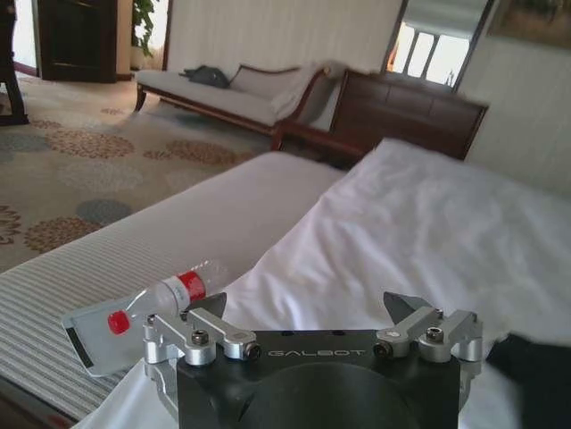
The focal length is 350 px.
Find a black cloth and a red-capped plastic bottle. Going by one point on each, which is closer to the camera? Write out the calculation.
Black cloth: pixel (538, 366), depth ~ 39.0 cm
Red-capped plastic bottle: pixel (173, 294), depth ~ 55.7 cm
Depths: 39.0 < 55.7
Closer to the camera: black cloth
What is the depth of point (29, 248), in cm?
131.7
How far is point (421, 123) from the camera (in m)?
2.851
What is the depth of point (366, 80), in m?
2.892
